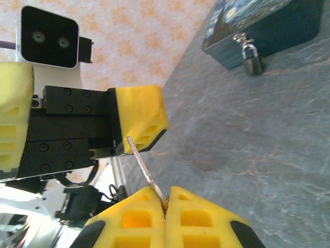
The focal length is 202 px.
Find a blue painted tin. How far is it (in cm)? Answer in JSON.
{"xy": [268, 21], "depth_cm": 28.3}
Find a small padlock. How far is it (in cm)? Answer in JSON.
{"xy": [251, 59], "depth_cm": 33.0}
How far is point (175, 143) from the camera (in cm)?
45.5
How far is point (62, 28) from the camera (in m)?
0.17
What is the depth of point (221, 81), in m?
0.42
